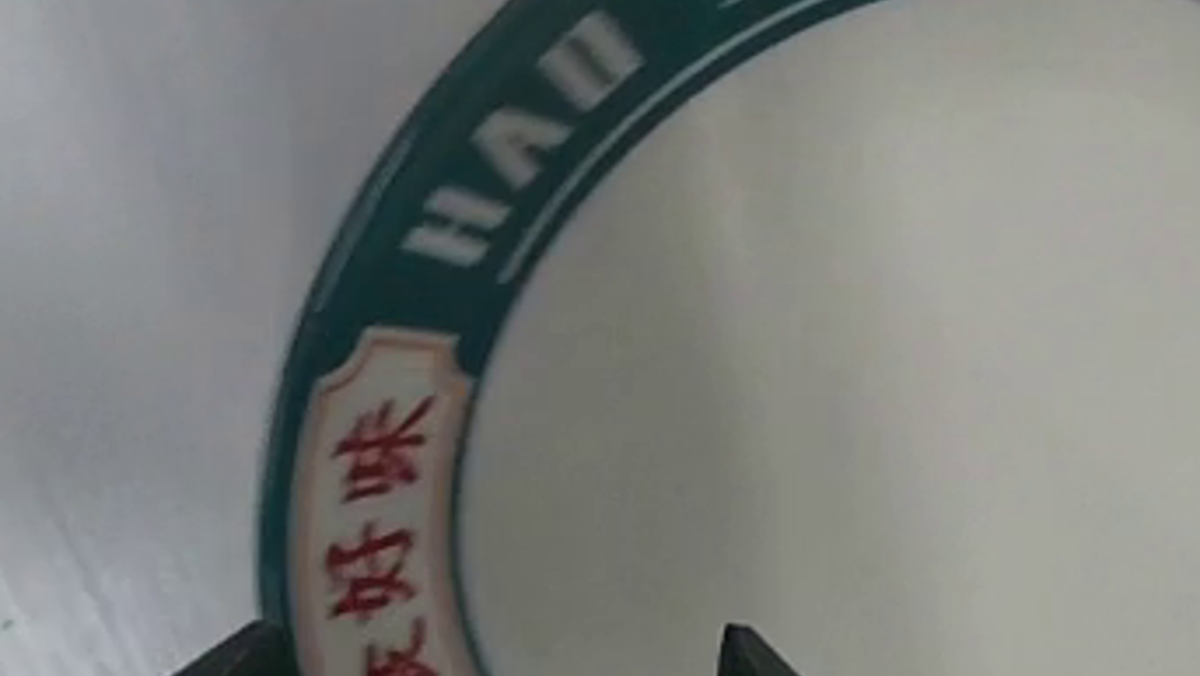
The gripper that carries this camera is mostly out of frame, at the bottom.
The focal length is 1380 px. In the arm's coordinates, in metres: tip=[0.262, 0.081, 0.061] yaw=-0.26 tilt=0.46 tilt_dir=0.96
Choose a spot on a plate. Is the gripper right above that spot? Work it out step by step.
Plate: at (1044, 250)
Spot straight below the gripper: (446, 452)
Error right in the picture ≈ 0.085 m
Error up in the picture ≈ 0.027 m
Picture right, in the arm's axes = (cos(yaw), sin(yaw)) = (cos(-0.26), sin(-0.26)) = (0.966, -0.257)
Picture up, in the arm's axes = (-sin(yaw), cos(yaw)) = (0.257, 0.966)
Move = error right × picture right + error up × picture up = 0.085 × (0.966, -0.257) + 0.027 × (0.257, 0.966) = (0.089, 0.004) m
Goal = tip + move = (0.262, 0.081) + (0.089, 0.004) = (0.351, 0.085) m
Length of the move = √(0.089² + 0.004²) = 0.089 m
Lined up (within 0.02 m)? 0.089 ≥ 0.02, so no
